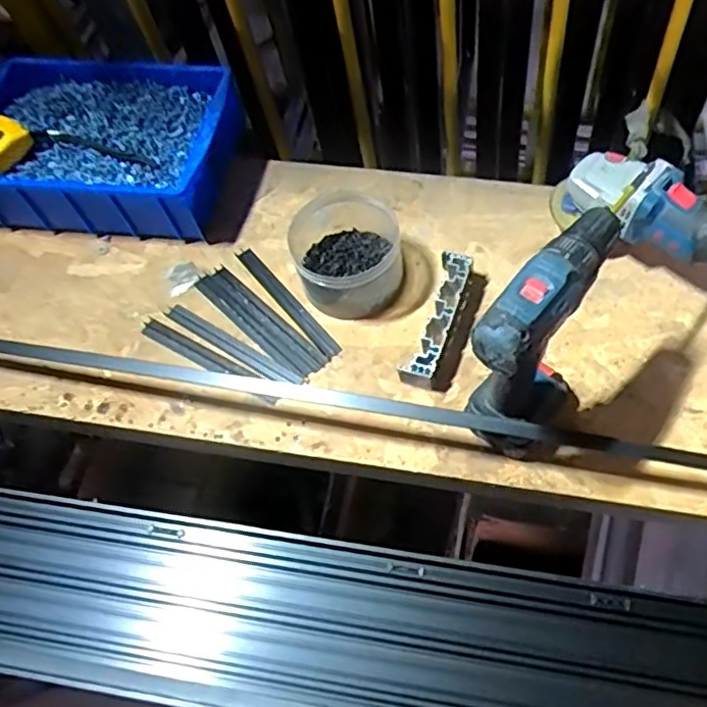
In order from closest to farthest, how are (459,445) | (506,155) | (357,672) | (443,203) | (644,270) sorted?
1. (357,672)
2. (459,445)
3. (644,270)
4. (443,203)
5. (506,155)

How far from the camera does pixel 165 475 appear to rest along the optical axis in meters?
1.19

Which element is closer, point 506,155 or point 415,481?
point 415,481

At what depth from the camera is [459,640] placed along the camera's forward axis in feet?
1.81

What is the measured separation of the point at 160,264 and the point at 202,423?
0.22 m

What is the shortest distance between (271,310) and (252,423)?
0.428ft

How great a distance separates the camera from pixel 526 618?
54.8 cm

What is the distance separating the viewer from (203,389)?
713 millimetres

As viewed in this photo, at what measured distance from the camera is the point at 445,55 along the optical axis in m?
1.01

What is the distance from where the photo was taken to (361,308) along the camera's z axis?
2.387 ft

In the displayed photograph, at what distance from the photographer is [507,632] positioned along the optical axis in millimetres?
547

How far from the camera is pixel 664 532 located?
2.922 feet

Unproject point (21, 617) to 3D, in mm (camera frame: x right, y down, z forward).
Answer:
(-286, 231, 613)

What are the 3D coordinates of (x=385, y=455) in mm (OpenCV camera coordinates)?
(32, 100, 652)

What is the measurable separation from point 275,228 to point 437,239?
0.19m

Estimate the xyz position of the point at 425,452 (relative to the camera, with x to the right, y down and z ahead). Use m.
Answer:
(0.072, 0.097, 0.647)

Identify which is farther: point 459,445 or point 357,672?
point 459,445

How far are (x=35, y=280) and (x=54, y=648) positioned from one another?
41.2 centimetres

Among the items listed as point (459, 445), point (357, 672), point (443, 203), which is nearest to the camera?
point (357, 672)

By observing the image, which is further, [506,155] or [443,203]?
[506,155]

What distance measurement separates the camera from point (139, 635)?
59.5 centimetres

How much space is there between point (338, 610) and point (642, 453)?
0.30m

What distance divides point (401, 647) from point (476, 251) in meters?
0.43
